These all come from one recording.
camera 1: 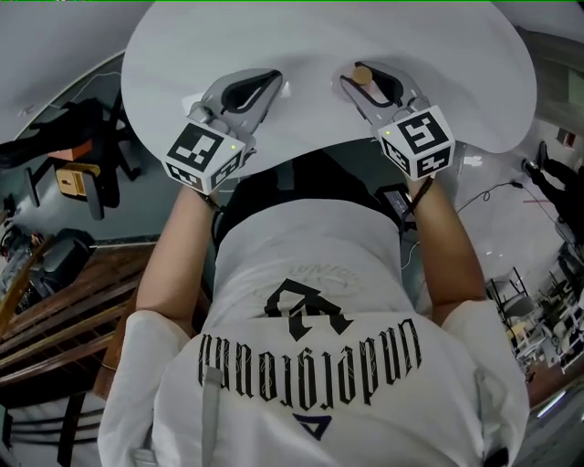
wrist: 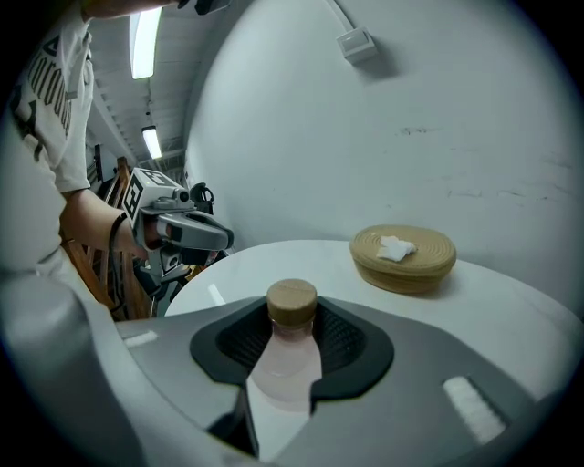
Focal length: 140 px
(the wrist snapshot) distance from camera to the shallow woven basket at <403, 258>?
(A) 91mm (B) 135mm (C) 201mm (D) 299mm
C
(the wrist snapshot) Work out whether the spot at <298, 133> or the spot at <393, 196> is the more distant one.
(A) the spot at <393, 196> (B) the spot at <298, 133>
B
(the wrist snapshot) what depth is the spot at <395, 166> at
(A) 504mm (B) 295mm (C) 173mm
B
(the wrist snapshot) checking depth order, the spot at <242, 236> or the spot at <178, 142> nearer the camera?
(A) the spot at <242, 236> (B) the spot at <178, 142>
A
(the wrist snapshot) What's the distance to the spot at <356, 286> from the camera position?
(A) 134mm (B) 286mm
B
